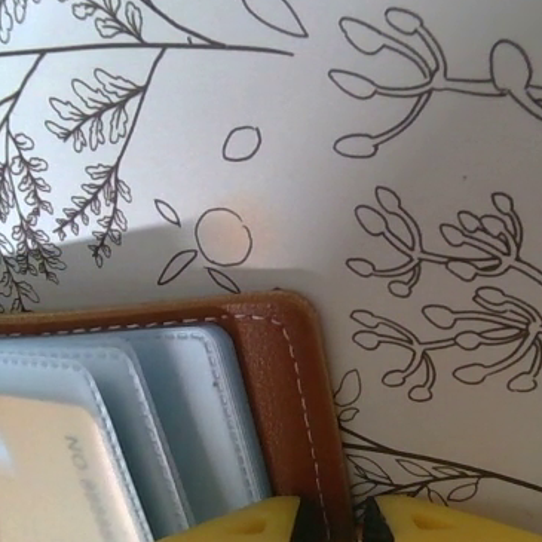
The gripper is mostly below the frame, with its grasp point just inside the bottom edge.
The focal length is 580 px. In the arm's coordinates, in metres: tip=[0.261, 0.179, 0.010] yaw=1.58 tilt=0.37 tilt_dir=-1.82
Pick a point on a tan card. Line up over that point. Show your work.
Tan card: at (21, 469)
Where the gripper would land: (341, 519)
Offset right in the picture ≈ -0.052 m
Offset up in the picture ≈ 0.006 m
Picture right, in the arm's axes = (cos(yaw), sin(yaw)) = (cos(1.58), sin(1.58)) = (-0.009, 1.000)
Picture up, in the arm's axes = (-sin(yaw), cos(yaw)) = (-1.000, -0.009)
Move = offset right × picture right + offset up × picture up = -0.052 × (-0.009, 1.000) + 0.006 × (-1.000, -0.009) = (-0.006, -0.052) m
New position = tip + move = (0.261, 0.179) + (-0.006, -0.052) = (0.255, 0.127) m
Length of the move = √((-0.006)² + (-0.052)²) = 0.052 m
Lined up before moving (within 0.02 m)? 0.052 ≥ 0.02, so no
